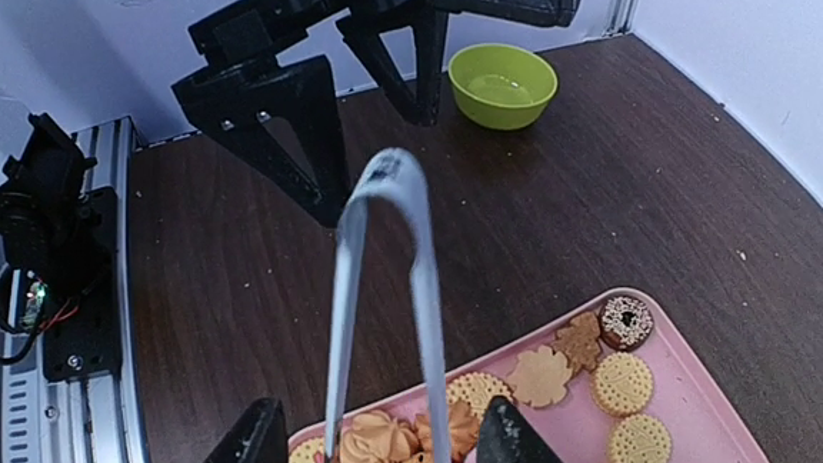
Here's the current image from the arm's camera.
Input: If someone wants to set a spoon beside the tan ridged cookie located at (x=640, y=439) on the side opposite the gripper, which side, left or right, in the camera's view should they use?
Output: Right.
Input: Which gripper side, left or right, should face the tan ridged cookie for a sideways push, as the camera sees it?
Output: Right.
